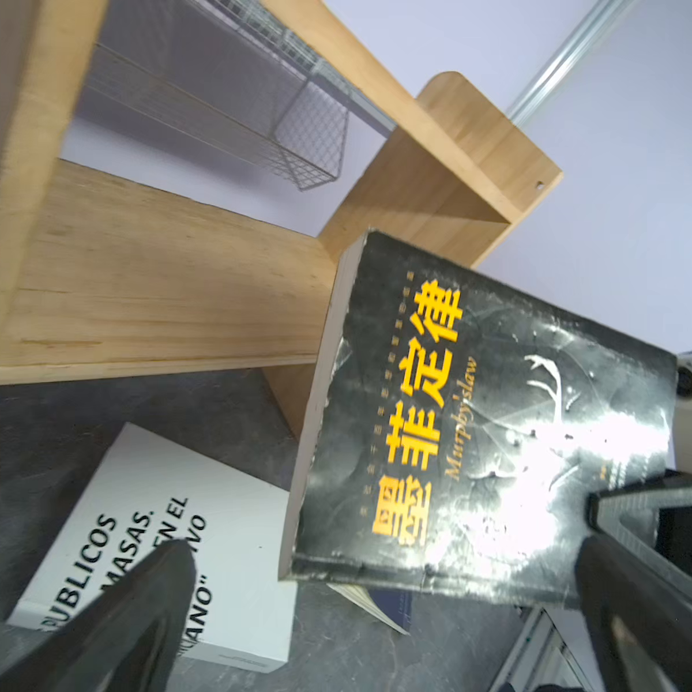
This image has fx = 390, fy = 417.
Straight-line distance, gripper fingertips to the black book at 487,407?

12.1 cm.

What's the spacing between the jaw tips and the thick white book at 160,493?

36.5 cm.

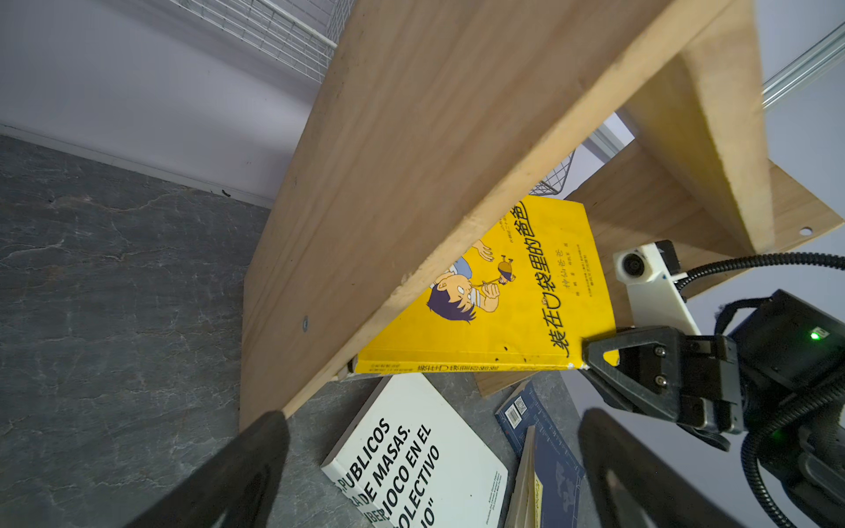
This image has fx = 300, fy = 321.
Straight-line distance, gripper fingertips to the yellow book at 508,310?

14.6 cm.

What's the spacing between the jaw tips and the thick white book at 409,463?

32.2 cm.

